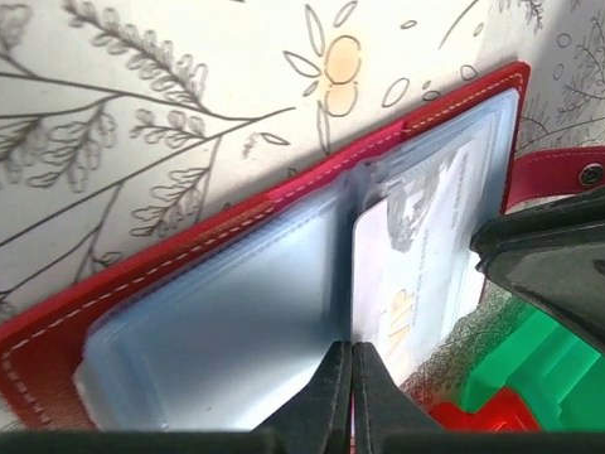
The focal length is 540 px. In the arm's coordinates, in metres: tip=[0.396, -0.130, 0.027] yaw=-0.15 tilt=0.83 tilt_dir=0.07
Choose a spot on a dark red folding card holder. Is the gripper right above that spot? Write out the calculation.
Dark red folding card holder: pixel (32, 348)
Going straight down, the gripper lands at: (320, 321)
Offset right in the image ≈ -0.066 m
Offset up in the image ≈ 0.044 m, after correcting for the viewing angle (in raw pixels, the point is below the landing spot)
Image right, in the arm's axes = (cos(yaw), sin(yaw)) = (cos(-0.15), sin(-0.15)) = (0.989, -0.149)
Image up, in the arm's axes = (-sin(yaw), cos(yaw)) = (0.149, 0.989)
Move = offset right * image right + offset up * image up = -0.066 * (0.989, -0.149) + 0.044 * (0.149, 0.989) = (-0.059, 0.053) m
Goal = tip + move = (0.396, -0.130) + (-0.059, 0.053) = (0.337, -0.077) m
Distance to move = sqrt((-0.059)^2 + 0.053^2) = 0.079 m
Lined up (within 0.02 m)? 0.079 >= 0.02, so no
